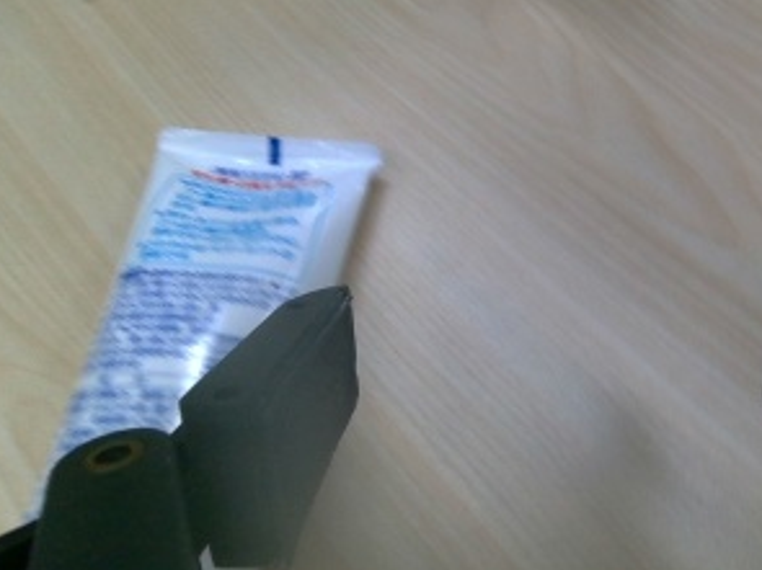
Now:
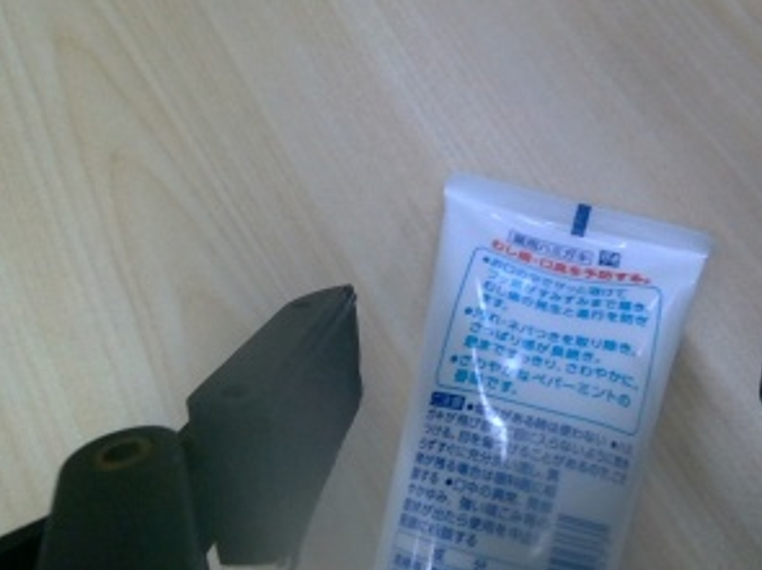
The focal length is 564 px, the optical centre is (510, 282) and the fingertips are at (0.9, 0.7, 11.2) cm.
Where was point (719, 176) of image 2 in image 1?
[398, 113]
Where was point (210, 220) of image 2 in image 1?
out of view
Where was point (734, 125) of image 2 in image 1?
[408, 77]
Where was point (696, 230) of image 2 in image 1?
[368, 144]
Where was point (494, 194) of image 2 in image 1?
[201, 141]
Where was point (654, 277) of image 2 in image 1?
[331, 179]
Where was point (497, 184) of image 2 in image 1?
[203, 134]
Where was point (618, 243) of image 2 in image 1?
[306, 164]
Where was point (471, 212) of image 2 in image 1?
[180, 157]
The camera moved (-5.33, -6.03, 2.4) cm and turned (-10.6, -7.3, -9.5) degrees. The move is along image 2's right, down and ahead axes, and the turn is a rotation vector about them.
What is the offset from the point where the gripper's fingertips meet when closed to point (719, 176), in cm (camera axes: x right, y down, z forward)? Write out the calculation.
Same point in image 1: (398, 113)
Lens distortion: small
Corrected for the turn = (398, 113) rotated by (10.6, 7.3, 9.5) degrees = (505, -17)
Shift in x = 505 − 719 = -214 px
Pixels from centre = 505 − 510 = -5 px
Depth = (focal length × move right − pixels from centre × move ahead) / shift = (564 × (-5.33) − (-5) × 2.4) / (-214) = (-3006.12 − (-12)) / (-214) = -2994.12 / (-214) = 14.0 cm
Right of the camera = (x − centre x) × depth / focal length = (719 − 510) × 14.0 / 564 = 5.2 cm
Down from the camera = (y − centre y) × depth / focal length = (176 − 282) × 14.0 / 564 = -2.6 cm
Offset = (right, down, depth) − fingertips = (5.2, -2.6, 14.0) − (0.9, 0.7, 11.2) = (4.3, -3.3, 2.8) cm
Would closing now pinch that exact spot? no
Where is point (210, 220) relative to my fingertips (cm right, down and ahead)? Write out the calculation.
Same point in image 1: out of view, so can't triangulate
Depth by eye ≈ 14.0 cm
Right of the camera = (x − centre x) × depth / focal length = (210 − 510) × 14.0 / 564 = -7.4 cm
Down from the camera = (y − centre y) × depth / focal length = (220 − 282) × 14.0 / 564 = -1.5 cm
Offset = (right, down, depth) − fingertips = (-7.4, -1.5, 14.0) − (0.9, 0.7, 11.2) = (-8.3, -2.2, 2.8) cm
Would closing now pinch that exact spot? no
